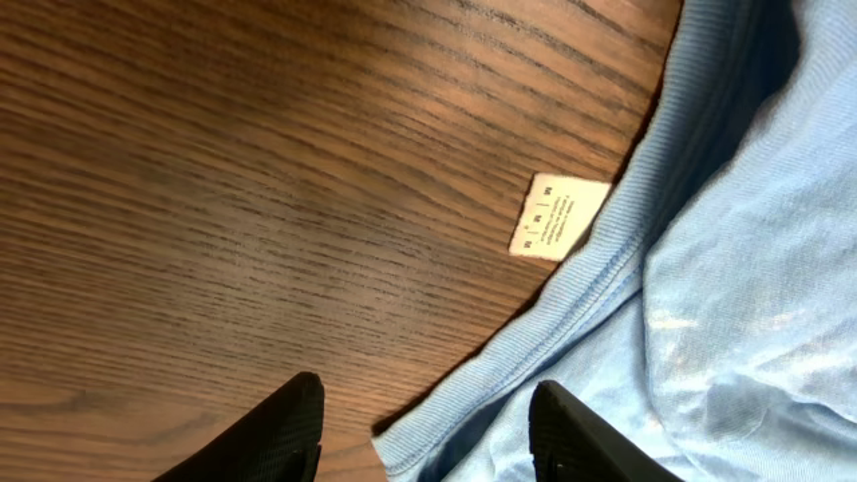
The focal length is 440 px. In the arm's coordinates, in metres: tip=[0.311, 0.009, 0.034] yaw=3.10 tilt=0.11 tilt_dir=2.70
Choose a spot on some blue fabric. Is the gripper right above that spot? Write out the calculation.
Blue fabric: at (688, 327)
Going straight down, the gripper lands at: (412, 283)
Error right in the image: about 0.098 m
Error up in the image: about -0.025 m
Image right, in the arm's axes = (cos(yaw), sin(yaw)) = (cos(3.10), sin(3.10)) = (-0.999, 0.042)
Image up, in the arm's axes = (-sin(yaw), cos(yaw)) = (-0.042, -0.999)
Move = error right * image right + error up * image up = 0.098 * (-0.999, 0.042) + (-0.025) * (-0.042, -0.999) = (-0.097, 0.029) m
New position = tip + move = (0.311, 0.009) + (-0.097, 0.029) = (0.214, 0.038) m
Distance to move = sqrt((-0.097)^2 + 0.029^2) = 0.101 m
Lined up (within 0.02 m)? 0.101 >= 0.02, so no
